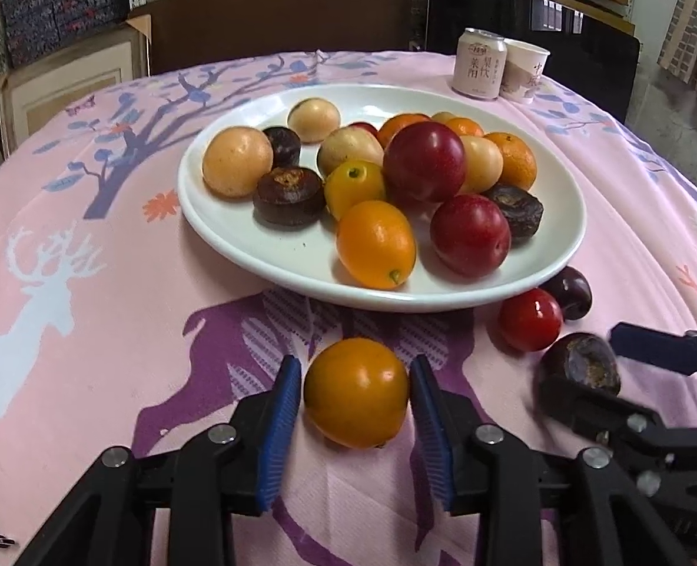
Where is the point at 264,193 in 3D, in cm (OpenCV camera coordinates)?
(-4.5, -4.8, 18.6)

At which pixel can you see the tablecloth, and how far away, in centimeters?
(64, 361), 13.8 centimeters

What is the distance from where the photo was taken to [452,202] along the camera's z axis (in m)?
0.159

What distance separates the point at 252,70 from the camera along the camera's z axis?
435mm

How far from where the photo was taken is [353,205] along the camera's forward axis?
0.173 meters

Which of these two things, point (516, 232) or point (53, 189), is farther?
point (53, 189)

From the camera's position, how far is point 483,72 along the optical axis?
14.75 inches

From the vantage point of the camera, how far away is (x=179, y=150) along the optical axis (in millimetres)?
272

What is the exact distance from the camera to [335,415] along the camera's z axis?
0.110 m

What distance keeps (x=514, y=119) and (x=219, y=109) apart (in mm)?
334

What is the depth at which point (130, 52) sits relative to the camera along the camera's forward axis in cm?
78.1

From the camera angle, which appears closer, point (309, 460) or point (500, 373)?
point (309, 460)

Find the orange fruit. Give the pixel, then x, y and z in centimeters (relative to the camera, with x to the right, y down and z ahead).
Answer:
(357, 392), at (0.3, 3.4, 10.9)

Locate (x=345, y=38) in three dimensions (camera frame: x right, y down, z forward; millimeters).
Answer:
(-10, -761, 945)

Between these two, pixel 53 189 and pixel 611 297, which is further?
pixel 53 189

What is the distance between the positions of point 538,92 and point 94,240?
0.601 m

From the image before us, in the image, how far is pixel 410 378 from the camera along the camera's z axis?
0.394 feet

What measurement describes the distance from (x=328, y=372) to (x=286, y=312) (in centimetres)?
6.2

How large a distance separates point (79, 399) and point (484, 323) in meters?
0.197
